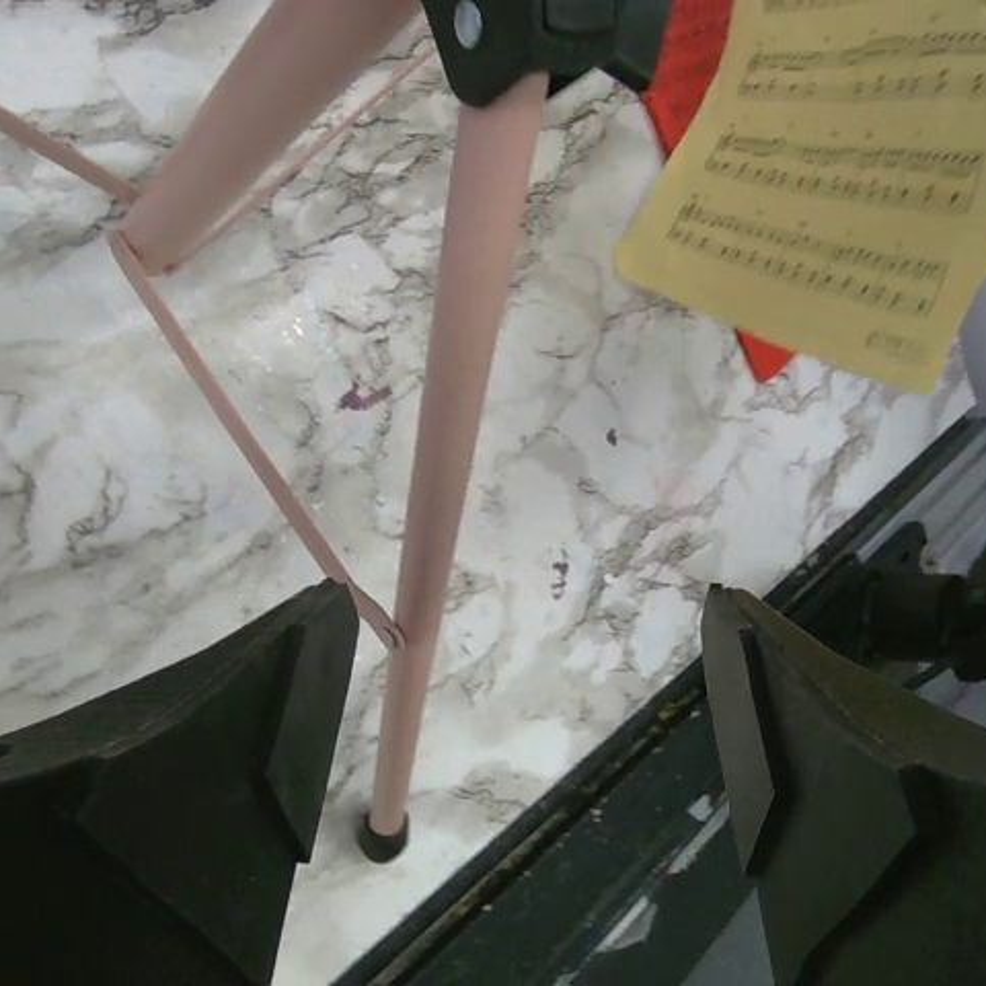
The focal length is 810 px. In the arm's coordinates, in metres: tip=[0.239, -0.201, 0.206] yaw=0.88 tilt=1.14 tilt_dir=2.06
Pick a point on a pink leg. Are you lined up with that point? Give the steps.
Pink leg: pixel (307, 50)
Going straight down, the gripper lands at: (208, 603)
Gap right in the image ≈ -0.038 m (measured parallel to the ground, though from here the point appears right of the landing spot)
Gap up in the image ≈ 0.105 m
Image right, in the arm's axes = (cos(yaw), sin(yaw)) = (cos(0.88), sin(0.88)) = (0.637, 0.771)
Image up, in the arm's axes = (-sin(yaw), cos(yaw)) = (-0.771, 0.637)
Move = gap right × image right + gap up × image up = -0.038 × (0.637, 0.771) + 0.105 × (-0.771, 0.637) = (-0.105, 0.038) m
Target = tip + move = (0.239, -0.201) + (-0.105, 0.038) = (0.134, -0.163) m
Distance to move = √((-0.105)² + 0.038²) = 0.112 m
Lined up (within 0.02 m)? 0.112 ≥ 0.02, so no
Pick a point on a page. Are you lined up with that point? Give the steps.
Page: pixel (832, 206)
Going straight down, the gripper lands at: (208, 603)
Gap right in the image ≈ 0.221 m
Gap up in the image ≈ 0.177 m
Image right, in the arm's axes = (cos(yaw), sin(yaw)) = (cos(0.88), sin(0.88)) = (0.637, 0.771)
Image up, in the arm's axes = (-sin(yaw), cos(yaw)) = (-0.771, 0.637)
Move = gap right × image right + gap up × image up = 0.221 × (0.637, 0.771) + 0.177 × (-0.771, 0.637) = (0.004, 0.283) m
Target = tip + move = (0.239, -0.201) + (0.004, 0.283) = (0.243, 0.082) m
Distance to move = √(0.004² + 0.283²) = 0.283 m
Lined up (within 0.02 m)? 0.283 ≥ 0.02, so no
